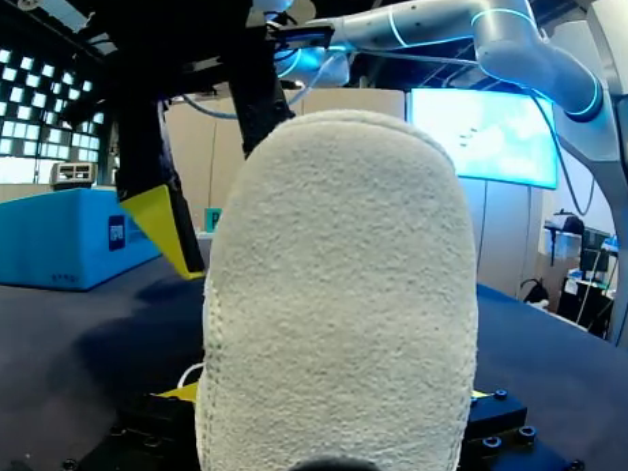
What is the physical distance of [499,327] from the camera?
10.28 inches

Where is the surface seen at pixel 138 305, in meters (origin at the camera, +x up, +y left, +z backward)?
(-0.075, 0.205, -0.282)

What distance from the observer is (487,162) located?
161.4cm

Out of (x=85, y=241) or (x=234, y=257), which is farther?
(x=85, y=241)

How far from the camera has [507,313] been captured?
1.003 ft

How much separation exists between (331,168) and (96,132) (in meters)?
6.12

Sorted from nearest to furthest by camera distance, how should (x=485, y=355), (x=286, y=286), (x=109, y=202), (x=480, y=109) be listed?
(x=286, y=286) → (x=485, y=355) → (x=109, y=202) → (x=480, y=109)

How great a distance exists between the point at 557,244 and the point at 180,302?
3.11 meters

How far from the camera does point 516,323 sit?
27.0 centimetres

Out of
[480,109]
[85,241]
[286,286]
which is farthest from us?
[480,109]

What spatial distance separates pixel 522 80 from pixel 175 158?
2.62 m

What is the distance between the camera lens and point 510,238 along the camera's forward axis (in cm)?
220.6

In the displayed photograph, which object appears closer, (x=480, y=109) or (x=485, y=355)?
(x=485, y=355)

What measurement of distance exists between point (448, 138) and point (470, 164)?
0.23 metres

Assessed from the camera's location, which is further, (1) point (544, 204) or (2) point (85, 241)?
(1) point (544, 204)

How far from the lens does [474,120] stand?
1.63 meters

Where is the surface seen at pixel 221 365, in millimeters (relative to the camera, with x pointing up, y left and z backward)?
(-24, 18, -49)

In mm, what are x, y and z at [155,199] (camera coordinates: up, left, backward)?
(14, 57, -92)

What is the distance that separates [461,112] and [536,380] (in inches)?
78.19

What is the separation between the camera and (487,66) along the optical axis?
34.9 cm

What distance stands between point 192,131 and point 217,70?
8.545 feet

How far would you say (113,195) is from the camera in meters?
0.38

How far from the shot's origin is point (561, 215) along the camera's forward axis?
2078 mm
